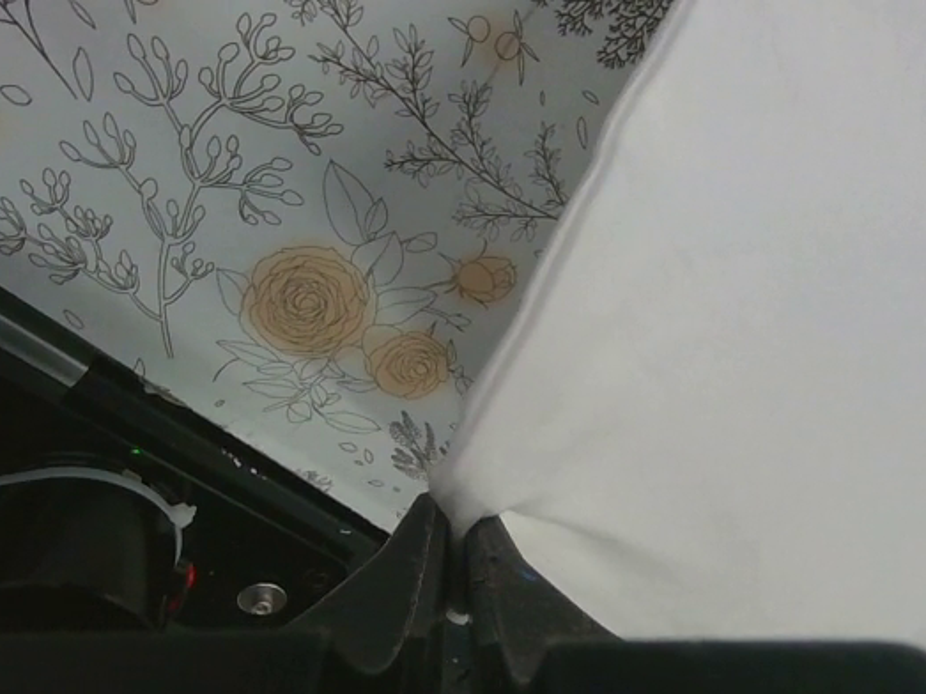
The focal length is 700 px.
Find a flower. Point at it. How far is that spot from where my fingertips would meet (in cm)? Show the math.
Where the fingertips would meet: pixel (455, 515), depth ≈ 14.9 cm
Flower: pixel (308, 301), depth ≈ 21.6 cm
Ahead = object depth − fingertip depth = 21.6 − 14.9 = 6.7 cm
Right of the fingertips ≈ -4.6 cm
Down from the fingertips ≈ -5.8 cm
Distance = √(ahead² + right² + down²) = √(6.7² + (-4.6)² + (-5.8)²) = 10.0 cm
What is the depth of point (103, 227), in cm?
19.0
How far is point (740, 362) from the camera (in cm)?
27.2
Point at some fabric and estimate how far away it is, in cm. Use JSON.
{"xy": [836, 337], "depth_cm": 27.4}
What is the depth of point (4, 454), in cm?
22.4
